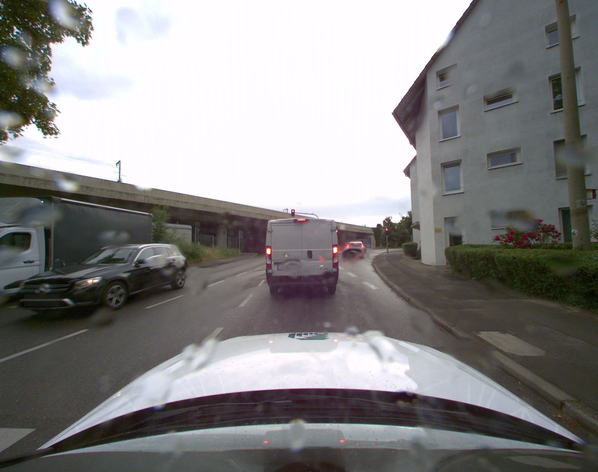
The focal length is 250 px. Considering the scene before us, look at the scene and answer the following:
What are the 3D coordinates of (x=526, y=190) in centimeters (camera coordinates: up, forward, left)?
(190, 1016, -964)

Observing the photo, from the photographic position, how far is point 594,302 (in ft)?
14.0

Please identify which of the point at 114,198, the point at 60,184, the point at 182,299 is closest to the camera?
the point at 182,299

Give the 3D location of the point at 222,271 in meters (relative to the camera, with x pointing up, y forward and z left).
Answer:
(-2.04, 14.13, 4.38)

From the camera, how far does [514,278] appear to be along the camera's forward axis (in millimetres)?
6089

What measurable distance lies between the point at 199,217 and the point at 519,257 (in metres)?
34.5

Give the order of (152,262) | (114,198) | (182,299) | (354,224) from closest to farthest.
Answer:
(182,299) → (152,262) → (114,198) → (354,224)

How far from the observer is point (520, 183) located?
1029cm

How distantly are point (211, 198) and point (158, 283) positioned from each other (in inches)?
1064

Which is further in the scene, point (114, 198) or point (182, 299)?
point (114, 198)

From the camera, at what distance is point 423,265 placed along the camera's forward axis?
42.5 ft

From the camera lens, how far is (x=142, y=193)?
2688cm

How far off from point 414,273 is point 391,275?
1.00 metres

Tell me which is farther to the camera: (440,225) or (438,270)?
(440,225)

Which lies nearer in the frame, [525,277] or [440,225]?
[525,277]

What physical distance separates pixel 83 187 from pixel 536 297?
103 ft

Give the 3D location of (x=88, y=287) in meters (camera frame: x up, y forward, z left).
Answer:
(-1.22, 6.01, 5.05)

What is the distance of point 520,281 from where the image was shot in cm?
596

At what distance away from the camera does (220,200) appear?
3392cm

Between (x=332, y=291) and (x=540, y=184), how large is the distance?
1025 centimetres

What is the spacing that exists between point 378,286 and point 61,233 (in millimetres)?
10900

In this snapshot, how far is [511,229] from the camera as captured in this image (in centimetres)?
747

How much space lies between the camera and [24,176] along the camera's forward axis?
20.5 metres
